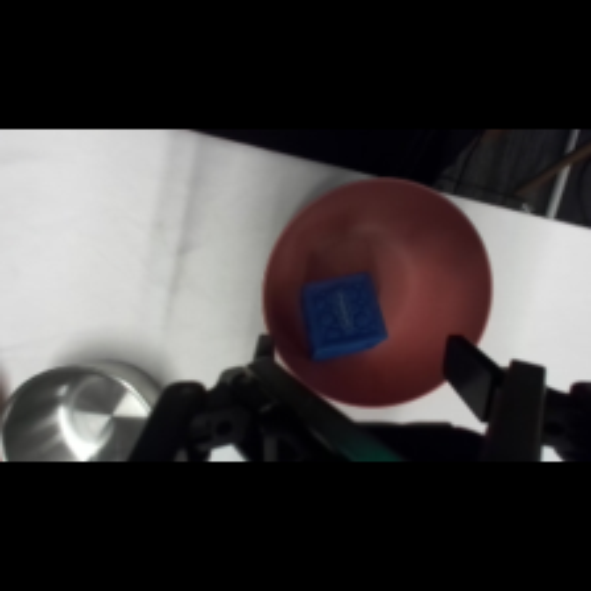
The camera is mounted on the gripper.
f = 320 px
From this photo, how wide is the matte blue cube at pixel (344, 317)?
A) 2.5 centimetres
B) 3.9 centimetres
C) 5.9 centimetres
C
